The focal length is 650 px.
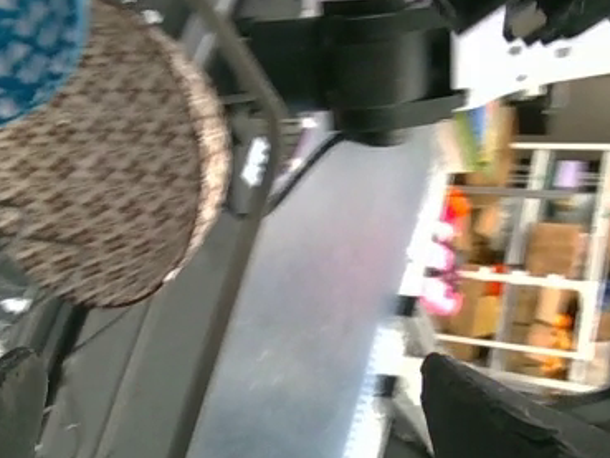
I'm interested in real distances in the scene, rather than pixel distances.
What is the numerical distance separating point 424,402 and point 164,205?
12.8 centimetres

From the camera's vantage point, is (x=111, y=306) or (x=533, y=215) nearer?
(x=111, y=306)

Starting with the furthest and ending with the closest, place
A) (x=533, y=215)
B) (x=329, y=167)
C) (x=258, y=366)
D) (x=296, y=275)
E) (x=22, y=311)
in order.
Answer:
(x=533, y=215) → (x=329, y=167) → (x=296, y=275) → (x=258, y=366) → (x=22, y=311)

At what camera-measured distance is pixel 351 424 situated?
29.23 inches

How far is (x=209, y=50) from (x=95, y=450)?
26.9 centimetres

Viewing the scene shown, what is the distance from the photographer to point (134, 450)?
39.5cm

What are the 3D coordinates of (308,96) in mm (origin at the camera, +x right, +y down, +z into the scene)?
(1, -87, 435)

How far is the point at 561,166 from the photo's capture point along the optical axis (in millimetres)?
4144

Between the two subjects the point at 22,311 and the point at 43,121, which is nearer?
the point at 43,121

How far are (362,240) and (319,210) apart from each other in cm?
11.9

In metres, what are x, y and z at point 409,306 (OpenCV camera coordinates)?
(0.135, 0.103, 0.856)

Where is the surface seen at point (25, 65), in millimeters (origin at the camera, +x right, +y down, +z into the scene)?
(-90, -53, 204)

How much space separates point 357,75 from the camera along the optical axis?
1.301 ft

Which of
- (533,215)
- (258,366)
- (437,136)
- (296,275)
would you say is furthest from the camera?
(533,215)

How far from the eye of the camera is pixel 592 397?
1.391 metres

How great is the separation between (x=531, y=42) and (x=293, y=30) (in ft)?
0.846

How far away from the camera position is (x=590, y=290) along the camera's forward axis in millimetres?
3547

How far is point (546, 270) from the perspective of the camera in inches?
146.79

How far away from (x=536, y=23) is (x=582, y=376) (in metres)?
3.624

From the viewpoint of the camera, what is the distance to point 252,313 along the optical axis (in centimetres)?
51.9

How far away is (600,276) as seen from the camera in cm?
370.0

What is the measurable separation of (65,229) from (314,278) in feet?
1.237
